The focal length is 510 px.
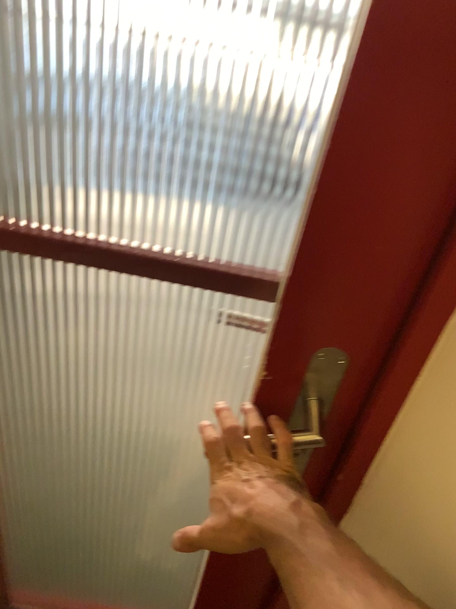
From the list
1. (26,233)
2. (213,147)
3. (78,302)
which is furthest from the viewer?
(78,302)

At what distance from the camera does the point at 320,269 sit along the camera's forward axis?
18.6 inches

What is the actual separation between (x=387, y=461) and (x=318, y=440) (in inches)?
2.8

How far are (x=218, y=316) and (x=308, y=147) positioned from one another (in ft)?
1.70

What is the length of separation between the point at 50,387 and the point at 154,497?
611 millimetres

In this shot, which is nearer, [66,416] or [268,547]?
[268,547]

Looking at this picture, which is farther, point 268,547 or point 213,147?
point 213,147

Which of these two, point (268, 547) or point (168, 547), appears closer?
point (268, 547)

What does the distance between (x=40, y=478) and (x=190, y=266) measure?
1255 mm

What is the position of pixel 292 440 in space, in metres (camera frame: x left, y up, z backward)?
(-0.07, -0.14, -0.53)

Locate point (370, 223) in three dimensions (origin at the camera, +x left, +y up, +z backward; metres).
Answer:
(-0.12, 0.07, -0.44)

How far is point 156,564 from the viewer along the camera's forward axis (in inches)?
53.7

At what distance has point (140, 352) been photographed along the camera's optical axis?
2.06 metres

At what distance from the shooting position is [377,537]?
50 cm

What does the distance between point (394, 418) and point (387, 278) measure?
150mm

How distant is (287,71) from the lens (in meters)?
0.98

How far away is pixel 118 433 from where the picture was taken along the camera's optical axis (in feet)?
5.67

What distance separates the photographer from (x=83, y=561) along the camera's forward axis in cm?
137

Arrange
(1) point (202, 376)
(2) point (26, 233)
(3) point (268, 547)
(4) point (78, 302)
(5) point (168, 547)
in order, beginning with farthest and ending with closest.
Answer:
(4) point (78, 302), (1) point (202, 376), (5) point (168, 547), (2) point (26, 233), (3) point (268, 547)

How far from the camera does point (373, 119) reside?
393 millimetres

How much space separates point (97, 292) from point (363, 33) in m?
2.10

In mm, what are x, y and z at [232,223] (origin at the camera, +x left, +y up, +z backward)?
(-9, 187, -1202)

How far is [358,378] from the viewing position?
1.80 feet
